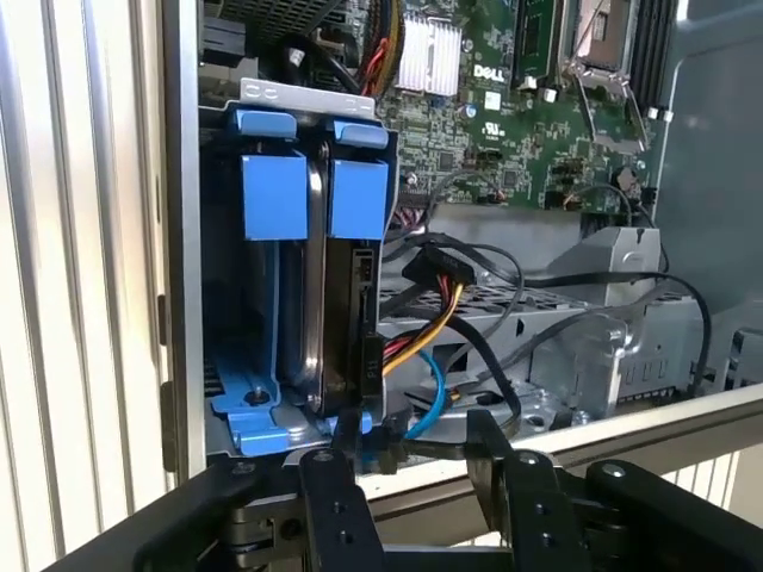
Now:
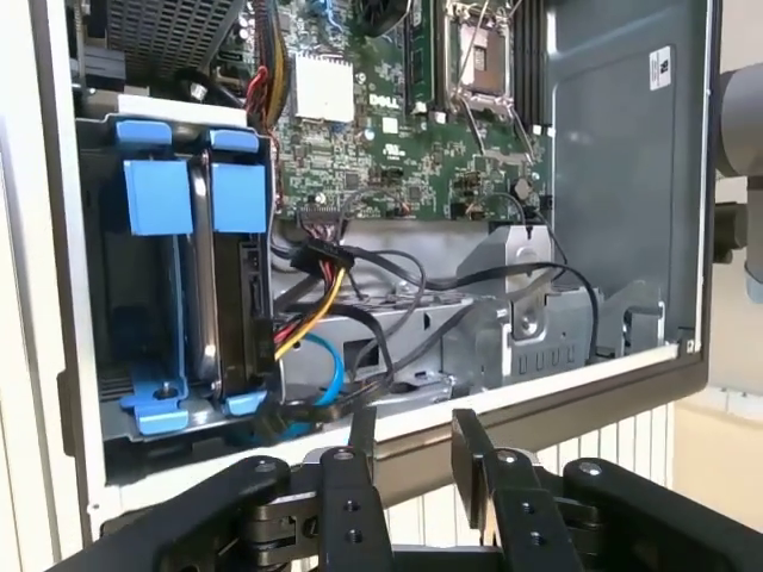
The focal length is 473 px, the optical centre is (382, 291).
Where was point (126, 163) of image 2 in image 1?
[245, 158]
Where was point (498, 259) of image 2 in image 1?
[602, 263]
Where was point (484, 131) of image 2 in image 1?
[593, 112]
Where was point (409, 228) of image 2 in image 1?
[498, 215]
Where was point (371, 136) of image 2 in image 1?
[472, 113]
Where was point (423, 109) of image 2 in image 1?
[533, 84]
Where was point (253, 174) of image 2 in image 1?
[376, 174]
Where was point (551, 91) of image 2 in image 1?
[673, 67]
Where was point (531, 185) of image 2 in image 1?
[635, 175]
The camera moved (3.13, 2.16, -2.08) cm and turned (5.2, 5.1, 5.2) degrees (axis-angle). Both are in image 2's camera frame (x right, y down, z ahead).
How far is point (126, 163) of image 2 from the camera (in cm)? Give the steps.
In image 1: (245, 158)
Lens distortion: small
With the camera's turn undone = (245, 158) rotated by (-5.2, -5.1, -5.2) degrees = (192, 215)
Parallax in x = 192 − 126 = 66 px
Pixels from centre = 192 − 382 = -190 px
Depth = (focal length × move right − pixels from centre × move ahead) / parallax = (473 × 3.13 − (-190) × (-2.08)) / 66 = (1480.49 − 395.2) / 66 = 1085.29 / 66 = 16.4 cm
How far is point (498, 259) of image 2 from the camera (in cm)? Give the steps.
In image 1: (602, 263)
Lens distortion: small
With the camera's turn undone = (602, 263) rotated by (-5.2, -5.1, -5.2) degrees = (551, 289)
Parallax in x = 551 − 498 = 53 px
Pixels from centre = 551 − 382 = 169 px
Depth = (focal length × move right − pixels from centre × move ahead) / parallax = (473 × 3.13 − 169 × (-2.08)) / 53 = (1480.49 − (-351.52)) / 53 = 1832.01 / 53 = 34.6 cm
